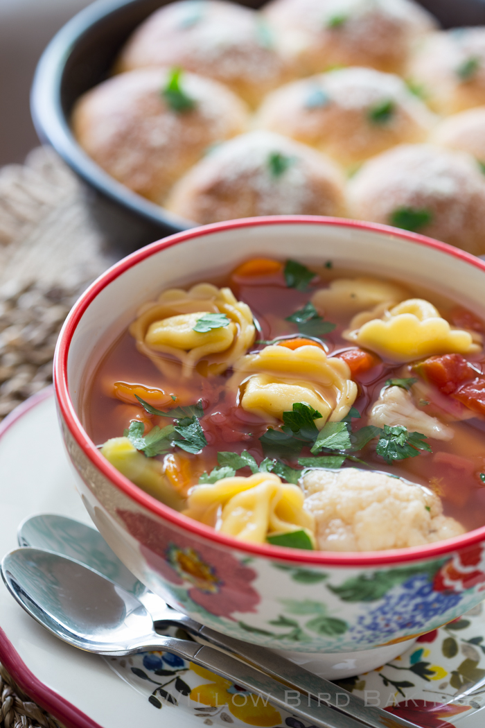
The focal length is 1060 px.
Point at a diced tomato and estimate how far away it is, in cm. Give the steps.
Location: (446, 371)
Endpoints: (414, 369), (475, 373)
Apparent span = sqrt((475 - 414)^2 + (373 - 369)^2) = 61 px
Physical span ≈ 1.7 cm
Depth = focal length * physical span / apparent span = 1060 * 1.7 / 61 = 29.5 cm
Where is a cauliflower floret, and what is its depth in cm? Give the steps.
Location: (373, 511)
Endpoints: (305, 500), (463, 528)
Apparent span = sqrt((463 - 305)^2 + (528 - 500)^2) = 160 px
Physical span ≈ 3.8 cm
Depth = focal length * physical span / apparent span = 1060 * 3.8 / 160 = 25.2 cm
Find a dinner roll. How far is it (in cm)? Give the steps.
Location: (260, 182)
Endpoints: (174, 188), (341, 176)
Apparent span = sqrt((341 - 174)^2 + (188 - 176)^2) = 167 px
Physical span ≈ 6.9 cm
Depth = focal length * physical span / apparent span = 1060 * 6.9 / 167 = 43.8 cm
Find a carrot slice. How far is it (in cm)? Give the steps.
Location: (143, 393)
Endpoints: (113, 388), (177, 403)
Apparent span = sqrt((177 - 113)^2 + (403 - 388)^2) = 66 px
Physical span ≈ 1.8 cm
Depth = focal length * physical span / apparent span = 1060 * 1.8 / 66 = 28.9 cm
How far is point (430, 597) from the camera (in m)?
0.237
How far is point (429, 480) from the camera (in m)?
0.273
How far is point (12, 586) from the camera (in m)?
0.273
